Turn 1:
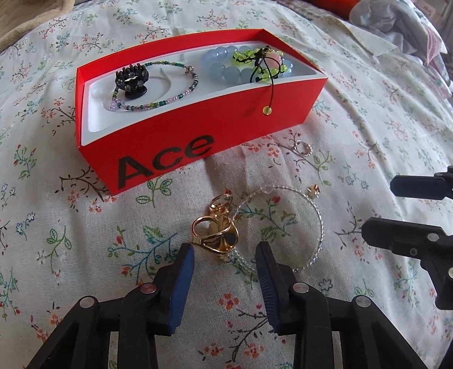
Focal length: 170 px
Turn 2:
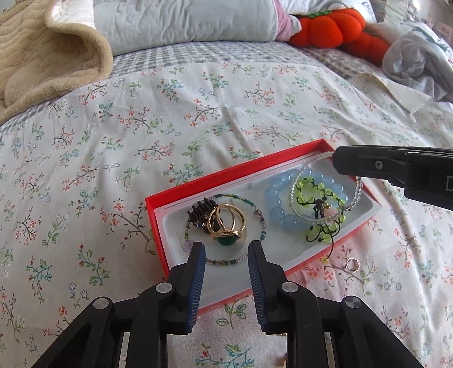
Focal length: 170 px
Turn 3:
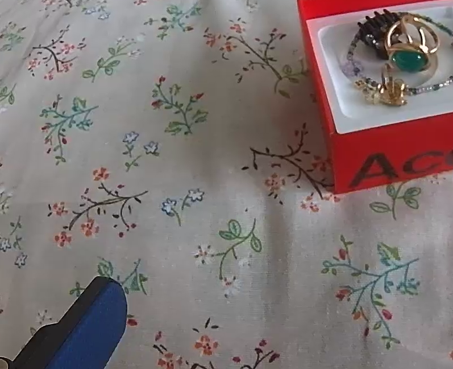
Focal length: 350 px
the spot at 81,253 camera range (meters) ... 0.222
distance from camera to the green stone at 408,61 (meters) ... 0.179
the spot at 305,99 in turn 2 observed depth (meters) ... 0.356
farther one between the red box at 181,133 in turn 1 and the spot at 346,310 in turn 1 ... red box at 181,133 in turn 1
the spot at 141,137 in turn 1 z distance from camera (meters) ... 0.101
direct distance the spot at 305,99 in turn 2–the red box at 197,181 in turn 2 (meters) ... 0.309
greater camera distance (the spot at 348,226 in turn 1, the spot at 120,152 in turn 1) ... spot at 348,226 in turn 1
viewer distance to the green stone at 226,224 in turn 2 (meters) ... 0.151
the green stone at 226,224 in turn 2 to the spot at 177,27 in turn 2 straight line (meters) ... 0.604
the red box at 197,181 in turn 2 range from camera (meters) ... 0.164
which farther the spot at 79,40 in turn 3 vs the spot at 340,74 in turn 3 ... spot at 79,40 in turn 3
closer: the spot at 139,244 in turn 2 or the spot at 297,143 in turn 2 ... spot at 139,244 in turn 2
